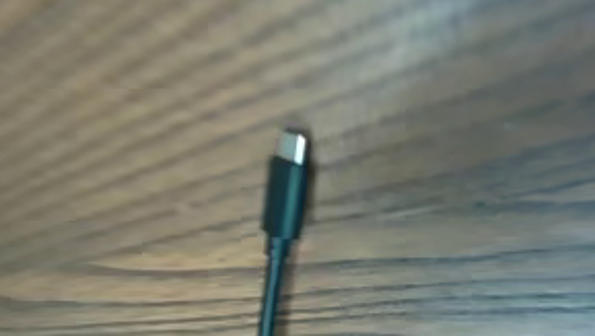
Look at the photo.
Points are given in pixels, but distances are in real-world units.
Euclidean distance the spot at pixel [91, 174] to the spot at pixel [593, 104]:
14.2 centimeters
spatial distance the spot at pixel [303, 48] to the spot at pixel [163, 91]:
4.5 centimeters
the spot at pixel [136, 301] to the spot at pixel [5, 40] dist:
9.7 centimeters
larger camera distance the spot at pixel [136, 301] or the spot at pixel [379, 328]:
the spot at pixel [136, 301]
